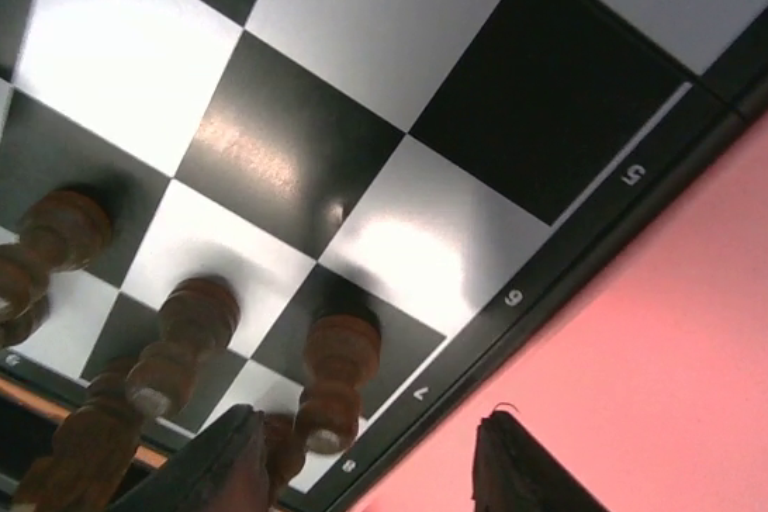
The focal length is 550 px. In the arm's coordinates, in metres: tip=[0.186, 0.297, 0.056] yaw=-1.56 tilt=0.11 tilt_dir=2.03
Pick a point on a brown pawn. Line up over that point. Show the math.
Brown pawn: at (335, 379)
Going straight down, the gripper lands at: (384, 374)
Gap right in the picture ≈ -0.008 m
Gap up in the picture ≈ 0.004 m
Picture right, in the arm's axes = (cos(yaw), sin(yaw)) = (cos(-1.56), sin(-1.56)) = (0.011, -1.000)
Picture up, in the arm's axes = (-sin(yaw), cos(yaw)) = (1.000, 0.011)
Move = gap right * picture right + gap up * picture up = -0.008 * (0.011, -1.000) + 0.004 * (1.000, 0.011) = (0.004, 0.008) m
Target = tip + move = (0.186, 0.297) + (0.004, 0.008) = (0.190, 0.305) m
Length of the move = sqrt(0.004^2 + 0.008^2) = 0.009 m
Lined up before moving (within 0.02 m)? 0.009 < 0.02, so yes
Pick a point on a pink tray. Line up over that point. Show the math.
Pink tray: at (678, 372)
Going straight down, the gripper lands at: (384, 374)
Gap right in the picture ≈ 0.068 m
Gap up in the picture ≈ -0.013 m
Picture right, in the arm's axes = (cos(yaw), sin(yaw)) = (cos(-1.56), sin(-1.56)) = (0.011, -1.000)
Picture up, in the arm's axes = (-sin(yaw), cos(yaw)) = (1.000, 0.011)
Move = gap right * picture right + gap up * picture up = 0.068 * (0.011, -1.000) + (-0.013) * (1.000, 0.011) = (-0.012, -0.068) m
Target = tip + move = (0.186, 0.297) + (-0.012, -0.068) = (0.174, 0.229) m
Length of the move = sqrt((-0.012)^2 + (-0.068)^2) = 0.069 m
Lined up before moving (within 0.02 m)? 0.069 >= 0.02, so no
